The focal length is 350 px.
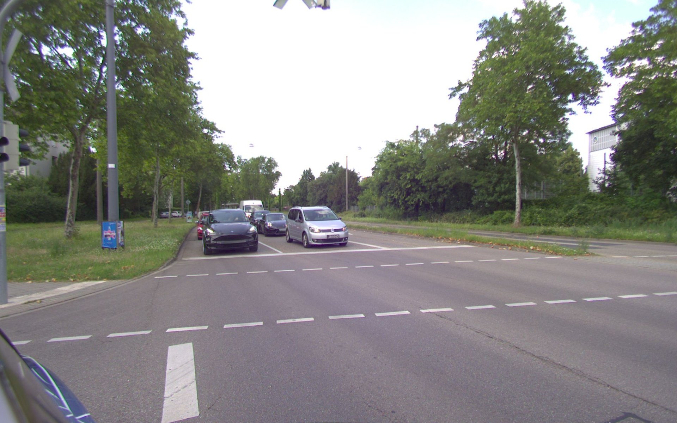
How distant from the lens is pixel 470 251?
1169 cm

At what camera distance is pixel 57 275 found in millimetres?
8430

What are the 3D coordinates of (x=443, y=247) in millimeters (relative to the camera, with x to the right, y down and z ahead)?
(4068, 1341, 12944)

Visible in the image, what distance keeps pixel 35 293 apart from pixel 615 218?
94.8ft

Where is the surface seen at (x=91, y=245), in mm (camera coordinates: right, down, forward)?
(-10341, 1446, 15045)

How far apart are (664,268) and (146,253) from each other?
13.8 m

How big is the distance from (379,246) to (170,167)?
29685mm

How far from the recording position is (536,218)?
25812 mm

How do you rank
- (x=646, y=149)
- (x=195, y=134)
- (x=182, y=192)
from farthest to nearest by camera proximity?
1. (x=182, y=192)
2. (x=646, y=149)
3. (x=195, y=134)

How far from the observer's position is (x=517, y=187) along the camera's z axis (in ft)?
92.9

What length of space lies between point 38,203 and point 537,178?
48209 millimetres

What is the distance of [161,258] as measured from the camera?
1062cm

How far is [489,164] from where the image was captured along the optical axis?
29070mm

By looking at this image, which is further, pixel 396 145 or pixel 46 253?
pixel 396 145

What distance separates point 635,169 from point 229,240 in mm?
28333

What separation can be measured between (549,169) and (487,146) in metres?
6.26

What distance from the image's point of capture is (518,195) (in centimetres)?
2447

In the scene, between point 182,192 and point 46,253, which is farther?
point 182,192

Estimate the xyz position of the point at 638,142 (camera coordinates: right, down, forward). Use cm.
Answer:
(2157, -463, 2484)

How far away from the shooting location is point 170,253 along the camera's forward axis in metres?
11.7

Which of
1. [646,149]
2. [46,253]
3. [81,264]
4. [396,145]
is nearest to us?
[81,264]

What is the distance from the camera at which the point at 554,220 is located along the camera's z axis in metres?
25.2

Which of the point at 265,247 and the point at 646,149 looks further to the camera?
the point at 646,149
